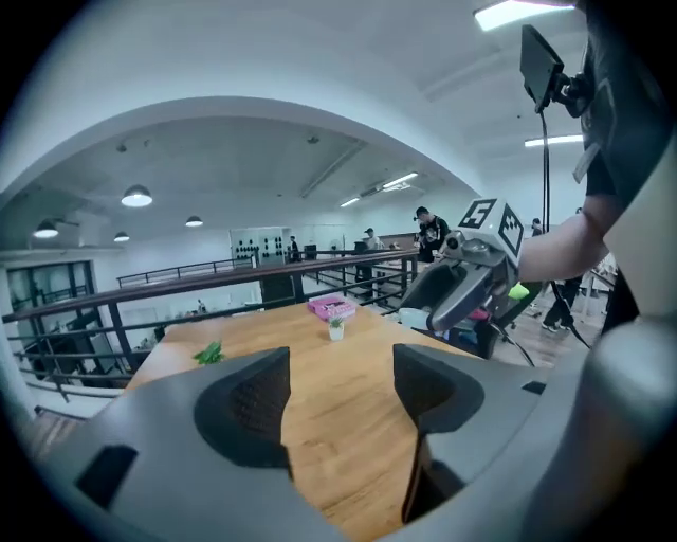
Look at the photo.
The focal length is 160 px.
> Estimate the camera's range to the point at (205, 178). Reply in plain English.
132.3 inches or so.
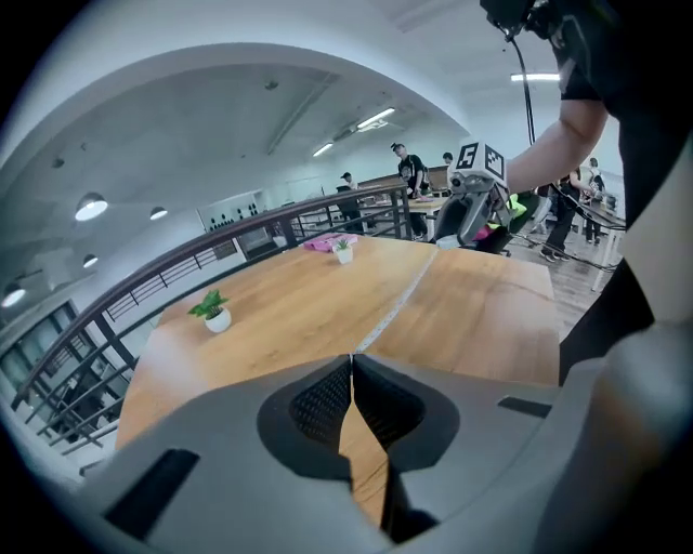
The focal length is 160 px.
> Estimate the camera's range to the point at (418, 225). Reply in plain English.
101.4 inches or so.
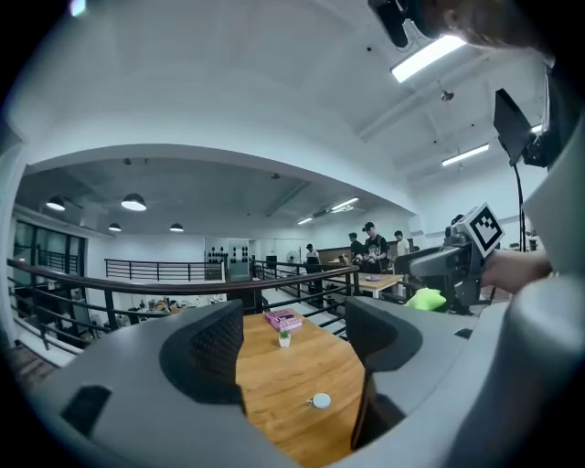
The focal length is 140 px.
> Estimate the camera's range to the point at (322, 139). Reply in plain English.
69.6 inches or so.
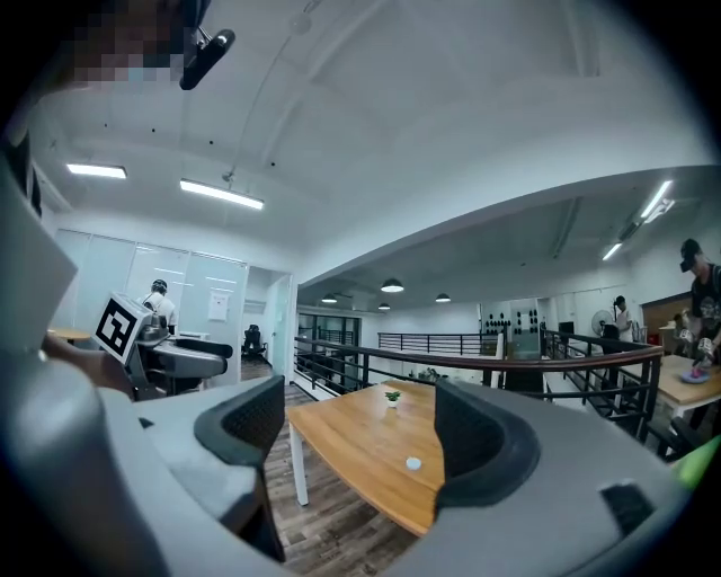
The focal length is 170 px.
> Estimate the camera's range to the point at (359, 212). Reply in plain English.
91.4 inches or so.
